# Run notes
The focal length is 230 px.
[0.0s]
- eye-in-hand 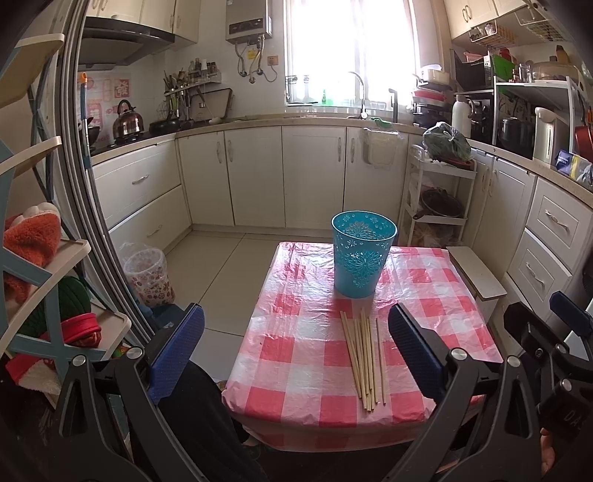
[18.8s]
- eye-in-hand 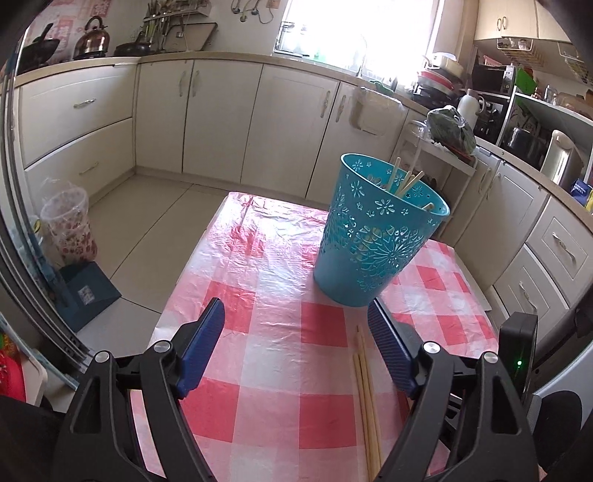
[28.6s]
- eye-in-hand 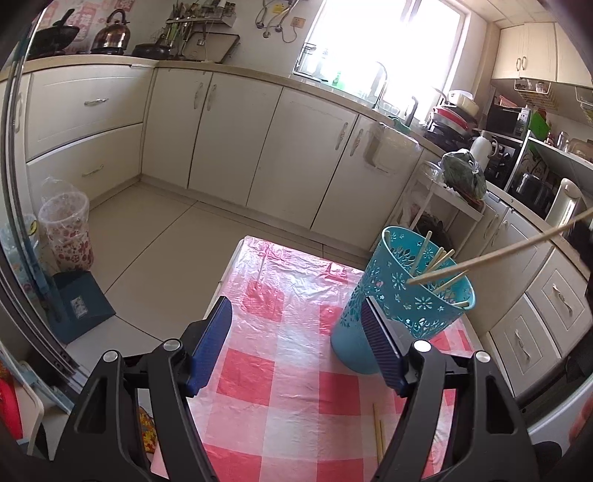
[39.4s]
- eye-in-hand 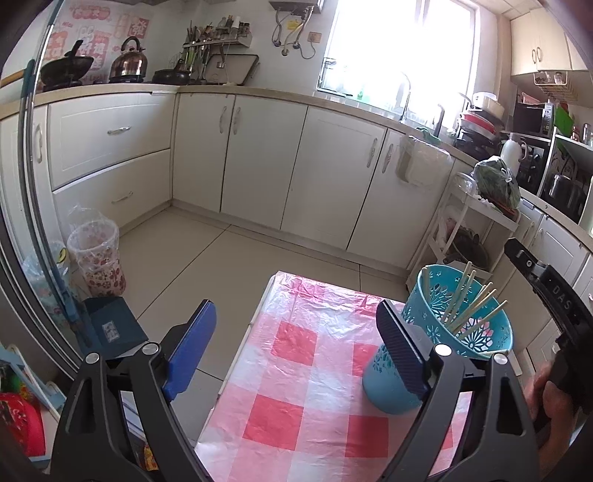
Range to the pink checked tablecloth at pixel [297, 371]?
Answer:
0.242 meters
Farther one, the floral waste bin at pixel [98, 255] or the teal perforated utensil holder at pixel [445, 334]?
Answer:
the floral waste bin
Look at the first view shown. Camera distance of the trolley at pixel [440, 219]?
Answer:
1.043 meters
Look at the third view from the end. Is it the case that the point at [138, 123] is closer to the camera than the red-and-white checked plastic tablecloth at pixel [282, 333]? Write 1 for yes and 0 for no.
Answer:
0
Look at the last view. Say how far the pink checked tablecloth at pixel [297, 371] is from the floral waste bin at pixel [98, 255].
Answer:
0.725 meters
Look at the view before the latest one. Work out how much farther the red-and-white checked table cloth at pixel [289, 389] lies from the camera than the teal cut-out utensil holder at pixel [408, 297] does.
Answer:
0.030 meters
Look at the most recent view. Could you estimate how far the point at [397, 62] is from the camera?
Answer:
1.108 meters
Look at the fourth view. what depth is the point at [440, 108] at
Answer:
1.037 meters
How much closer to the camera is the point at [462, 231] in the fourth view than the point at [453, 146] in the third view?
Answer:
0.230 meters
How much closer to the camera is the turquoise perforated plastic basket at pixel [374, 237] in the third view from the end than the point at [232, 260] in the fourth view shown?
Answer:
0.848 meters
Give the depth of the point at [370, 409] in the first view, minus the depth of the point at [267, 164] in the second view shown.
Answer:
-0.889 meters
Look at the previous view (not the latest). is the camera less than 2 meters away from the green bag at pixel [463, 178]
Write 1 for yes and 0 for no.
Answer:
1
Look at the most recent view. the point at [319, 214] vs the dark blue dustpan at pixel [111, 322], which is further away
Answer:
the point at [319, 214]
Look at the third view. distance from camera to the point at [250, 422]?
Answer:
0.163 meters
